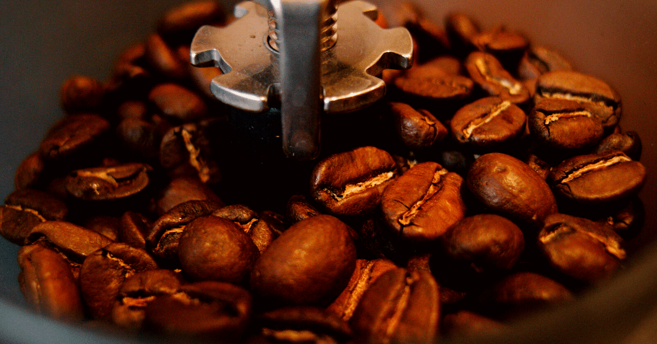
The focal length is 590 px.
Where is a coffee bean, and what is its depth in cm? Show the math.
Position in the image: (306, 264)
Edges: (255, 295), (351, 236)
Span in pixels = √((351 - 255)² + (295 - 236)²) = 113 px
Actual span ≈ 1.1 cm
Distance from the camera = focal length · actual span / span in pixels = 590 · 1.1 / 113 = 5.7 cm
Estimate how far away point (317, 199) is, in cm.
6.7
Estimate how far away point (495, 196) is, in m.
0.06
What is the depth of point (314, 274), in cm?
5.7
